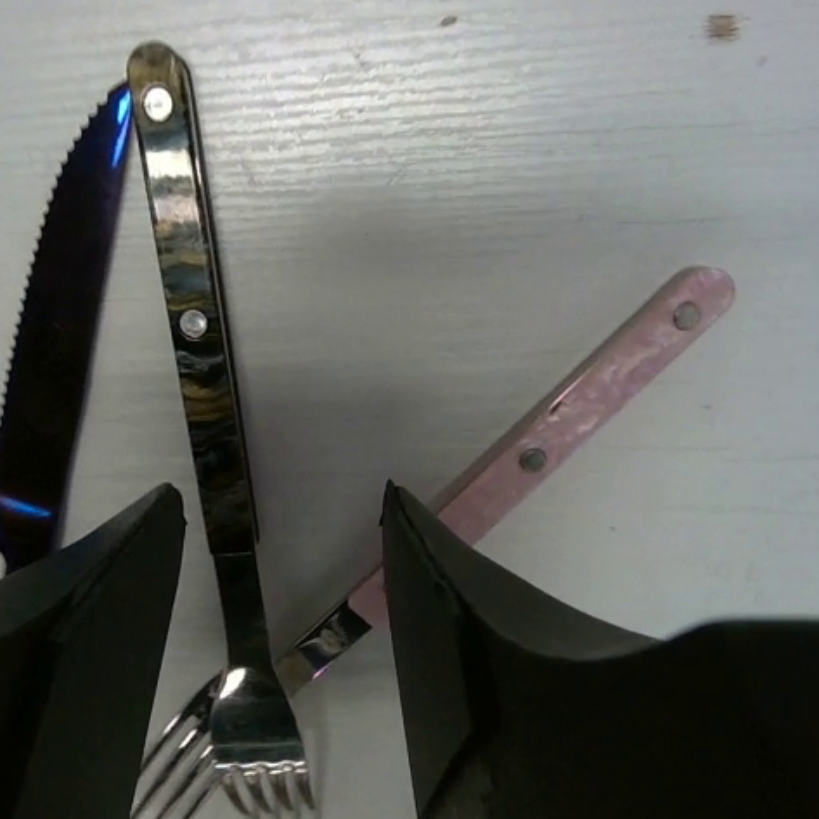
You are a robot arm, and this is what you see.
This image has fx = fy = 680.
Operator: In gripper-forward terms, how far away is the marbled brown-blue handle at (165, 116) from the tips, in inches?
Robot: About 2.3 in.
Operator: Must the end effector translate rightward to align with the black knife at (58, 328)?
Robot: No.
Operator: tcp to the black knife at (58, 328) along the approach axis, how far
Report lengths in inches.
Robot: About 1.4 in.
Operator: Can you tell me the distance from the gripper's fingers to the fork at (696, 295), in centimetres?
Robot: About 10.3 cm.
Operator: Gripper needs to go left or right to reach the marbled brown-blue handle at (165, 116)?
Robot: Left.
